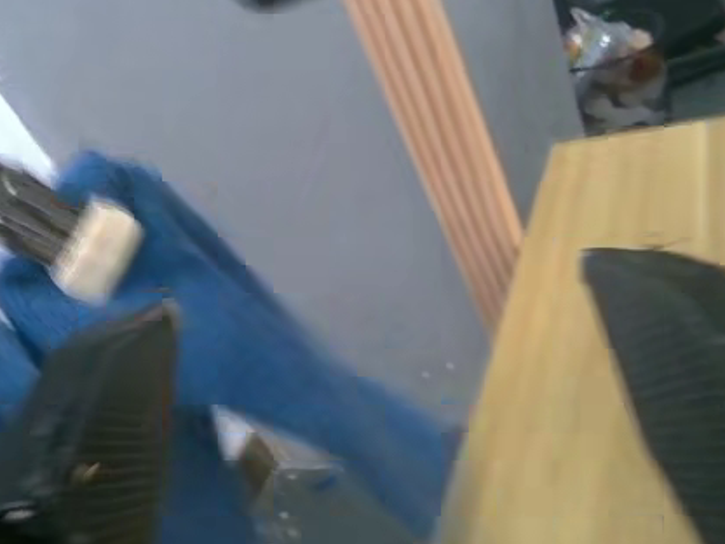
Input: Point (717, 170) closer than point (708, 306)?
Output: no
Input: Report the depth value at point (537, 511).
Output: 26.2 cm
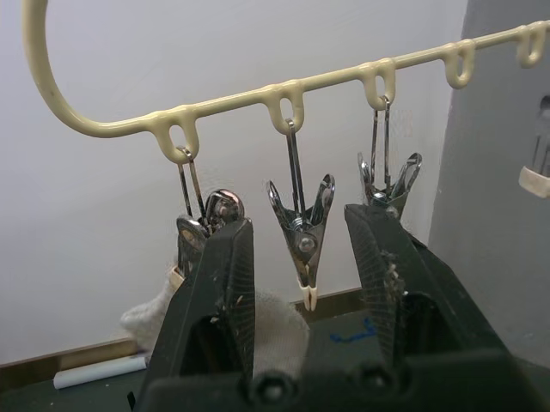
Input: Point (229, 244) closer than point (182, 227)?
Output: yes
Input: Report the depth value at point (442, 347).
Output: 6.4 cm
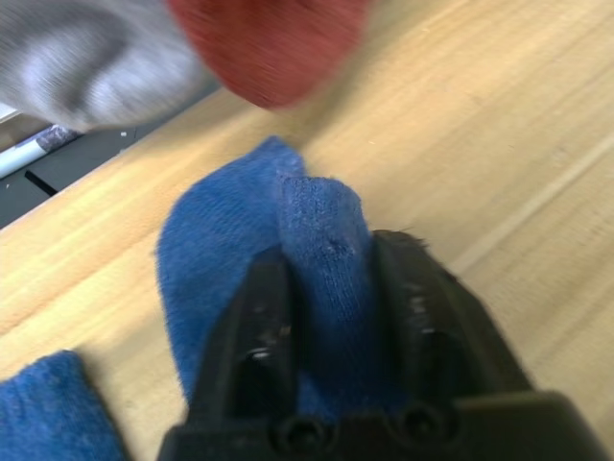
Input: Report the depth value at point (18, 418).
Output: 10.0 cm
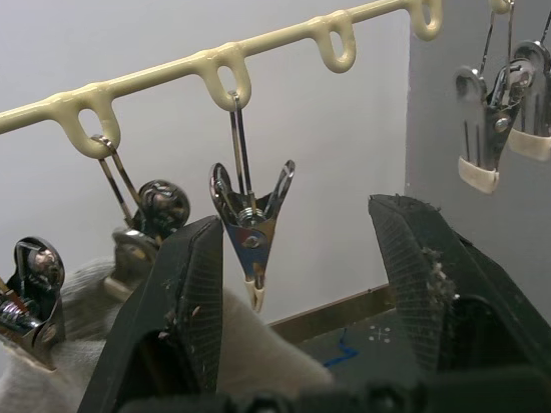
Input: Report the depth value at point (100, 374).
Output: 6.3 cm
